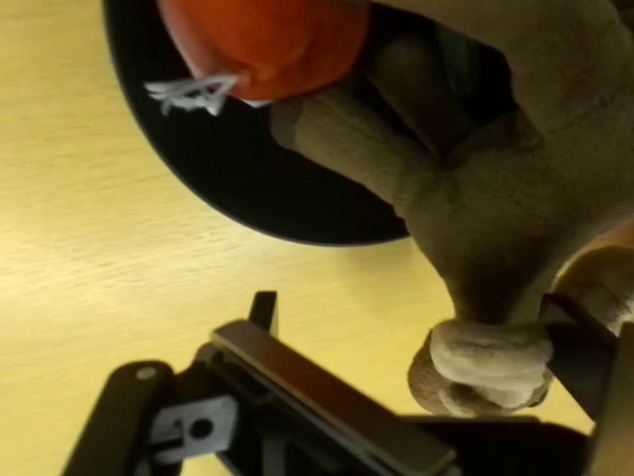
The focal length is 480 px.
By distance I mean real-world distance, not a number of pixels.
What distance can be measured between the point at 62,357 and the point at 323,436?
0.989ft

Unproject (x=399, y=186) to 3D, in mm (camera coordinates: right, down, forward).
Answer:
(29, -18, 170)

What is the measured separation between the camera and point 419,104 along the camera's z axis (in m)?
0.18

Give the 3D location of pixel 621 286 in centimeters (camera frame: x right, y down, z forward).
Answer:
(9.5, 1.5, 15.1)

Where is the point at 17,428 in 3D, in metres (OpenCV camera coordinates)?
(-0.226, 0.143, 0.366)

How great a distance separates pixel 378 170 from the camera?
0.17 m

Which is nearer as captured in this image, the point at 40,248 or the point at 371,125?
the point at 371,125

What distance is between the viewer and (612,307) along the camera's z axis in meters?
0.15

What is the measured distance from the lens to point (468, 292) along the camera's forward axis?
163mm

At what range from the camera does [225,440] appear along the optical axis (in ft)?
0.37

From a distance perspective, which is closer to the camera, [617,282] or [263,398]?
[263,398]

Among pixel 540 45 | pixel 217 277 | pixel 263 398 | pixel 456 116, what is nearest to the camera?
pixel 263 398

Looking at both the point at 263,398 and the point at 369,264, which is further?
the point at 369,264

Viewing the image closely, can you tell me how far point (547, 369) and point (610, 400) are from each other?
61 millimetres

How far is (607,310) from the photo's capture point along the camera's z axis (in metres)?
0.15

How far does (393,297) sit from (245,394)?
24.7 centimetres

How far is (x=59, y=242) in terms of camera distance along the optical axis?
10.51 inches

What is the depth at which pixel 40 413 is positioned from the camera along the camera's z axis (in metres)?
0.36

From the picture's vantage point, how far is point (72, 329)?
1.017 ft

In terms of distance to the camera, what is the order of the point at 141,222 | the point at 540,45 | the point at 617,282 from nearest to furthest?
the point at 540,45 < the point at 617,282 < the point at 141,222

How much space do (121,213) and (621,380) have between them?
0.778 ft

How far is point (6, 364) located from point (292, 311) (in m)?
0.19

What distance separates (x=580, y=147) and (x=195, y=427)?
0.405 feet
